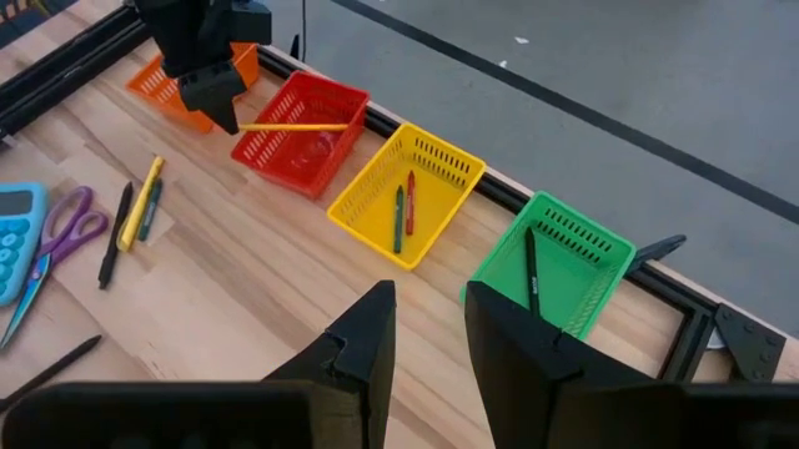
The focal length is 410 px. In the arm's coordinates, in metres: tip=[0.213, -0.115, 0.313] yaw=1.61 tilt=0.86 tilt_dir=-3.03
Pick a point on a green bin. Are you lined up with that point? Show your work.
Green bin: pixel (557, 270)
Going straight down, the gripper lands at: (434, 403)
Offset right in the image ≈ 0.142 m
Offset up in the image ≈ 0.136 m
Image right, in the arm's axes = (cos(yaw), sin(yaw)) = (cos(1.61), sin(1.61)) = (-0.039, 0.999)
Image up, in the arm's axes = (-sin(yaw), cos(yaw)) = (-0.999, -0.039)
Move = offset right × image right + offset up × image up = 0.142 × (-0.039, 0.999) + 0.136 × (-0.999, -0.039) = (-0.141, 0.137) m
Goal = tip + move = (0.213, -0.115) + (-0.141, 0.137) = (0.072, 0.022) m
Length of the move = √((-0.141)² + 0.137²) = 0.197 m
Lined up (within 0.02 m)? 0.197 ≥ 0.02, so no
